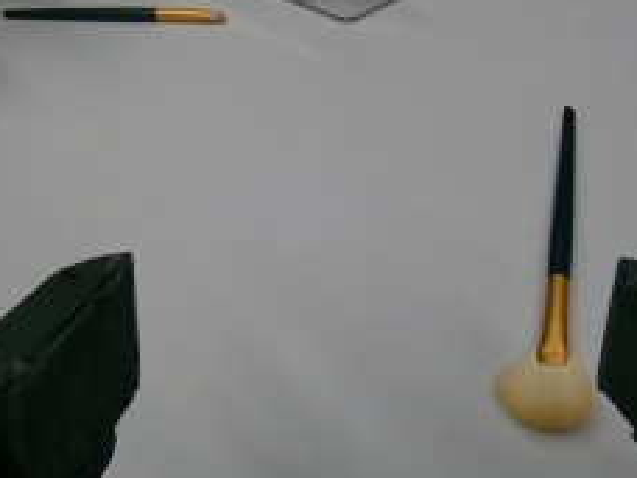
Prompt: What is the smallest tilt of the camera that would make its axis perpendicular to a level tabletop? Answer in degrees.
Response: 45 degrees

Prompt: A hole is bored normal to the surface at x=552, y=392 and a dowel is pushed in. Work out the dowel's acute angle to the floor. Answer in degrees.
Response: 83 degrees

